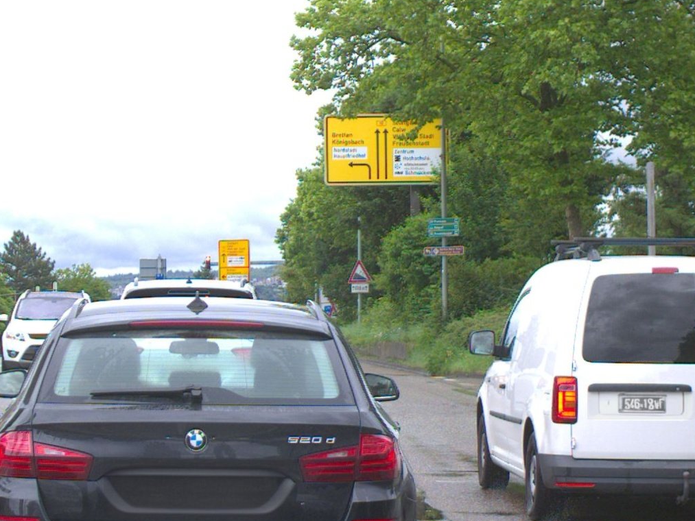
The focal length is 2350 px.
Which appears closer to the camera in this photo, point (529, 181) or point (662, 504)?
point (662, 504)

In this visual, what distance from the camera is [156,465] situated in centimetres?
878

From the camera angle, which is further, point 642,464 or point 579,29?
point 579,29

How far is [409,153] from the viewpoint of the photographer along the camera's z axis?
67.6 meters

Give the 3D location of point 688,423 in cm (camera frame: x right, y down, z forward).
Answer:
(215, 103, 1493)

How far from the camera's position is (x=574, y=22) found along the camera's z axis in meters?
50.6

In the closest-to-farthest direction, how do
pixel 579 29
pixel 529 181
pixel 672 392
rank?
pixel 672 392
pixel 579 29
pixel 529 181

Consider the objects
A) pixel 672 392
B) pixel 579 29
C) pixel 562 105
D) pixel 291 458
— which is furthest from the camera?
pixel 562 105

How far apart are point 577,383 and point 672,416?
0.63m

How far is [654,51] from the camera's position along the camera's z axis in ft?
167

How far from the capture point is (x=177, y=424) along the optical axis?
8817 millimetres

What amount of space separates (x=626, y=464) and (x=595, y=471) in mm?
217

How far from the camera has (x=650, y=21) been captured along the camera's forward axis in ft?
170

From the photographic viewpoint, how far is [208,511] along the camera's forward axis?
8772 mm

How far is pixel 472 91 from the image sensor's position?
178 feet

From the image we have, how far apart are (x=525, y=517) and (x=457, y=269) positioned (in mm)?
47129

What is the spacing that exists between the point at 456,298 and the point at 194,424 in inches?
1944

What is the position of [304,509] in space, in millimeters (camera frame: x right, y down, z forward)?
(-159, 921, 8762)

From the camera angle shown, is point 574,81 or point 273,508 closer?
point 273,508

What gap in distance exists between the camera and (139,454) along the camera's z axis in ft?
28.7

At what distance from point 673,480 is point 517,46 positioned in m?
39.7

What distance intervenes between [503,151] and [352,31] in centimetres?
993

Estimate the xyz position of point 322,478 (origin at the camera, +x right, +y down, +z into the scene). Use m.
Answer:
(-0.09, 0.81, 8.82)
